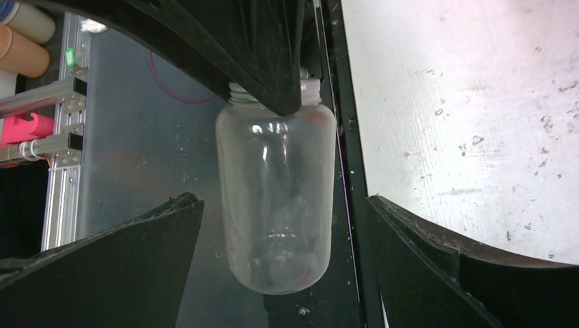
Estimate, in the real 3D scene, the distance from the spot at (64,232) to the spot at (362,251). 55.4 cm
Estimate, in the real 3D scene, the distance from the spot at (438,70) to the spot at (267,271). 38.3 cm
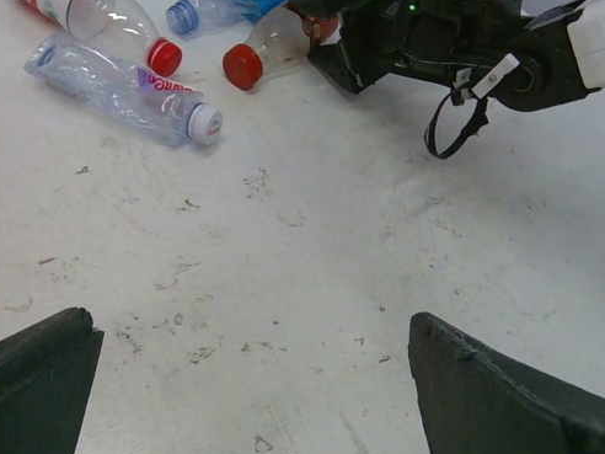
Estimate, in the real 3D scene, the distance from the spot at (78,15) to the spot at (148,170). 16.8 cm
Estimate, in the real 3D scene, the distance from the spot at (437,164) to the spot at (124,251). 32.8 cm
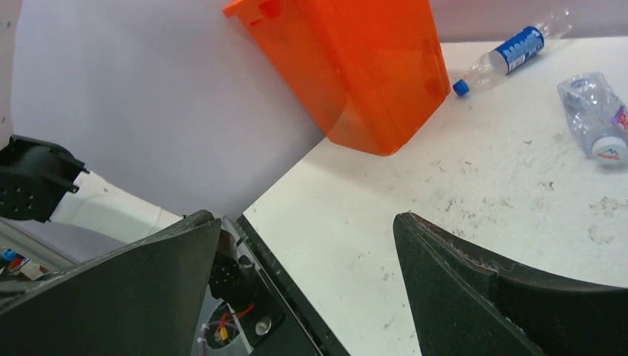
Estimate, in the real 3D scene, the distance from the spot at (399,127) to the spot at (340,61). 19.3 cm
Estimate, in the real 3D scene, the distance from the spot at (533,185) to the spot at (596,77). 19.7 cm
